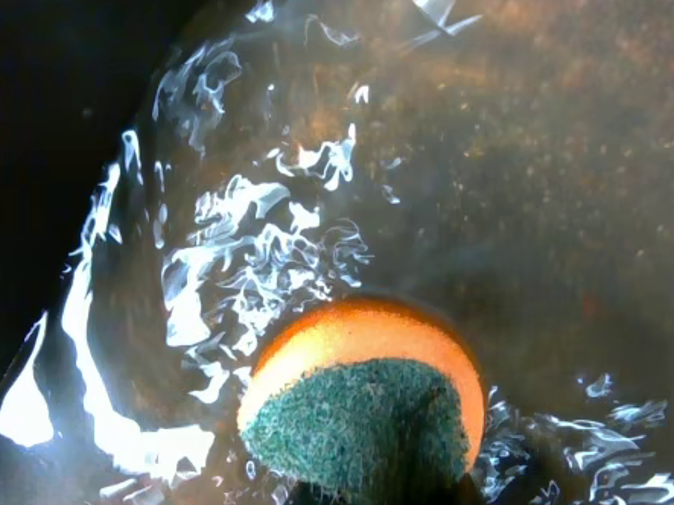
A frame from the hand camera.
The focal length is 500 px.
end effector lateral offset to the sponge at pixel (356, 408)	left 0.4 cm
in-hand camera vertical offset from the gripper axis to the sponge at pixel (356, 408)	up 1.6 cm
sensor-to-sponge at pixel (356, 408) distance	8.0 cm
